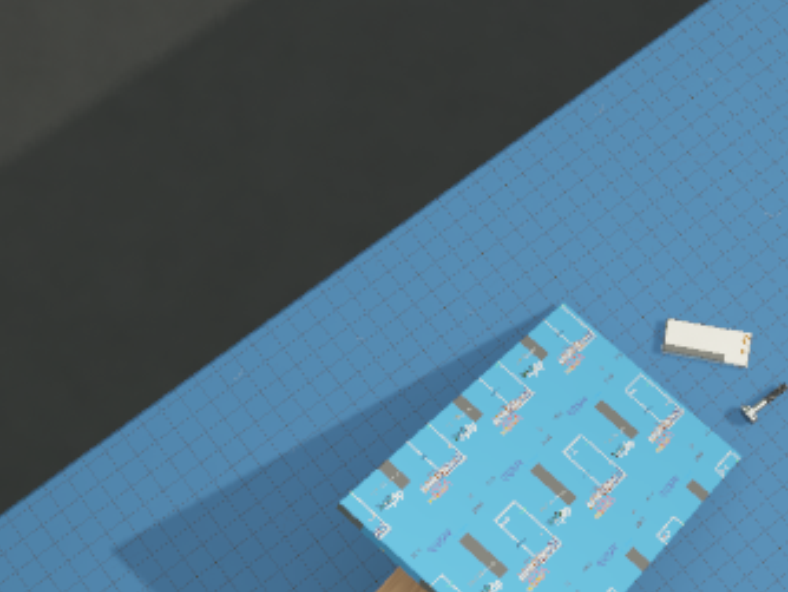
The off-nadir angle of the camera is 16°.
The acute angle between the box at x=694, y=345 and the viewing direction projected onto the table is 76°.
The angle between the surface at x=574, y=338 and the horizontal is 31°.
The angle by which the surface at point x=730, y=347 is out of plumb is 89°.
